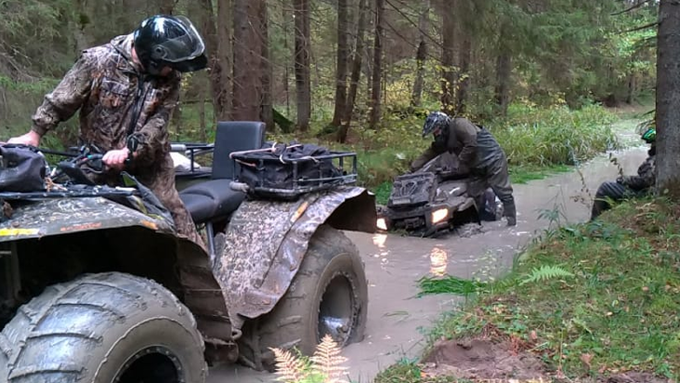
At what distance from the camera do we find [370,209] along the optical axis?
546 cm

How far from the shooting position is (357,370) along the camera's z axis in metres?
4.64

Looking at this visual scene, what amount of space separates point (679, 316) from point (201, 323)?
332cm

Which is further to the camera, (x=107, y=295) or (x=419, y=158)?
(x=419, y=158)

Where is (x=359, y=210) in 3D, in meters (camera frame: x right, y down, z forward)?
(0.16, 0.16, 5.43)

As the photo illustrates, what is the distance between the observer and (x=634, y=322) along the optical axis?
14.5 feet

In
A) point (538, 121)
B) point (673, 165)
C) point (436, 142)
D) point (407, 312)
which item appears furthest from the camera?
point (538, 121)

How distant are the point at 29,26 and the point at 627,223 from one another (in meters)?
8.88

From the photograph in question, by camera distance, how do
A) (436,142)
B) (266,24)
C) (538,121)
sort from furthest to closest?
(538,121) → (266,24) → (436,142)

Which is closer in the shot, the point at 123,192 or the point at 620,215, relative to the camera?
the point at 123,192

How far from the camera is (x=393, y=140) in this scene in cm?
1590

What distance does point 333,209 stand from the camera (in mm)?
4915

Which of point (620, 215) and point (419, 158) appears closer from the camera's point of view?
point (620, 215)

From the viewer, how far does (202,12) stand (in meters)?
14.6

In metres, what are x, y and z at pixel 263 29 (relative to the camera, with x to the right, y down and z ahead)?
(-1.39, -2.99, 12.63)

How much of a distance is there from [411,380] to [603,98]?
37235mm

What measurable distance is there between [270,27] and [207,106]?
114 inches

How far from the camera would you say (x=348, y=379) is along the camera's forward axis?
12.6 ft

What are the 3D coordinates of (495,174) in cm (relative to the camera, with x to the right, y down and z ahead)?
(235, -26, 974)

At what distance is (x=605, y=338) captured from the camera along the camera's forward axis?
4095 mm

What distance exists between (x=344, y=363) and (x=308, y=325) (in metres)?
0.45

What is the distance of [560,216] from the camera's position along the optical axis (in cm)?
1051

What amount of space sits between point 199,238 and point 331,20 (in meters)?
14.0
